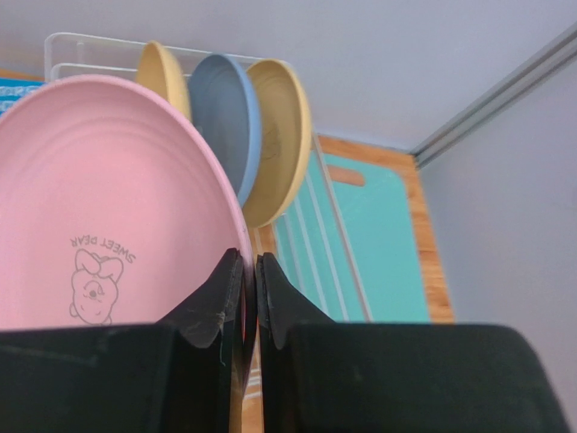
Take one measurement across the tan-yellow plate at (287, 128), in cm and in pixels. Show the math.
Real span: about 17.3 cm
Edge pixels: (275, 218), (280, 61)
Span in the image = sqrt((280 - 275)^2 + (218 - 61)^2) = 157 px
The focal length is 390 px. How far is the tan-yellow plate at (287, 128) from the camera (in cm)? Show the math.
Depth = focal length * real span / span in the image = 390 * 17.3 / 157 = 43.0 cm
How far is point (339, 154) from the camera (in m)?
0.66
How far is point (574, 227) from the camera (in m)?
0.50
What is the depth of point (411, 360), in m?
0.03
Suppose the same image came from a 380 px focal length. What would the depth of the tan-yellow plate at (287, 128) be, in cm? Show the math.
Depth = focal length * real span / span in the image = 380 * 17.3 / 157 = 41.9 cm
